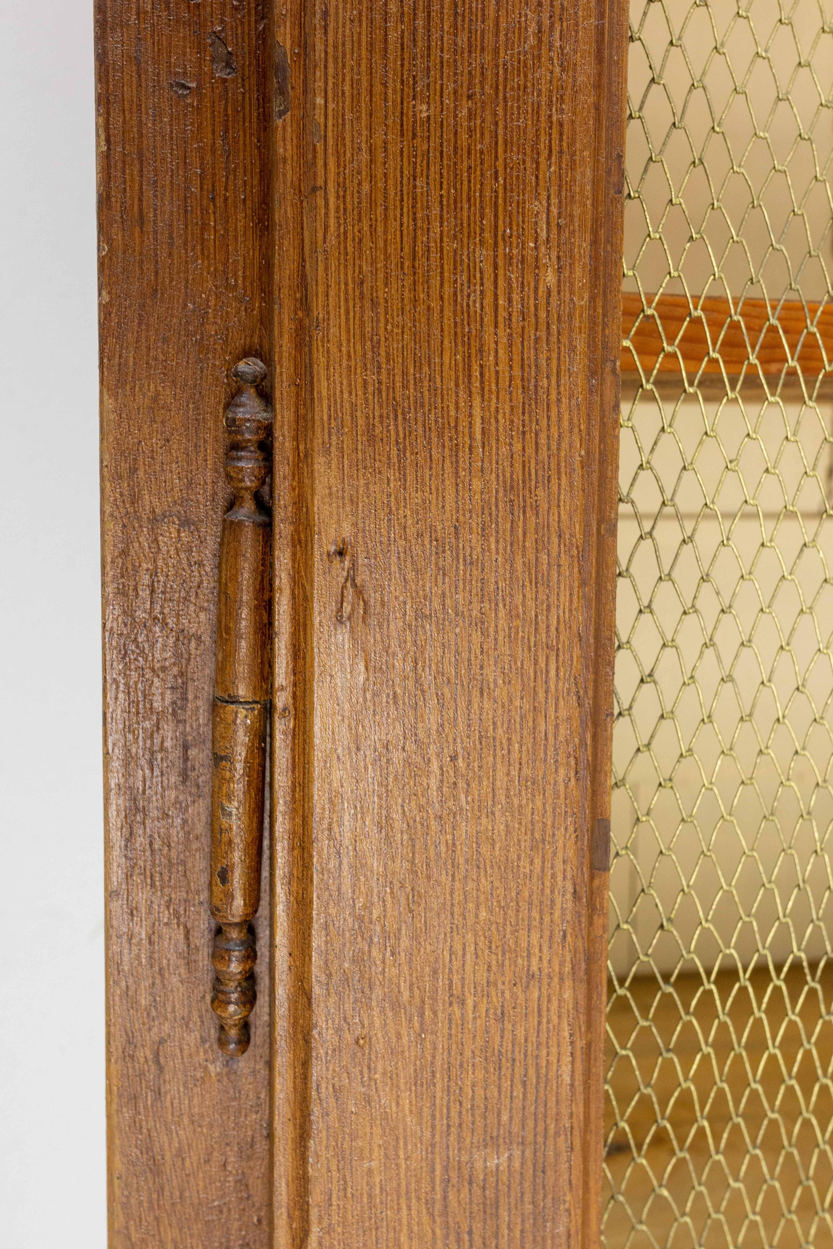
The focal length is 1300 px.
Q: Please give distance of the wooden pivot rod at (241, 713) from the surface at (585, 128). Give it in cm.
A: 16.5 centimeters
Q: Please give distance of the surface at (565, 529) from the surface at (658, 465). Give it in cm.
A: 5.1 centimeters
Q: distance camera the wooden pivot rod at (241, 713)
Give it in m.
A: 0.316 meters
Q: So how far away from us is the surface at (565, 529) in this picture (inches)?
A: 12.6 inches
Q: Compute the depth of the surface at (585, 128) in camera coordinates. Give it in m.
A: 0.316 meters
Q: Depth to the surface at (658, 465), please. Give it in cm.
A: 35.6 centimeters
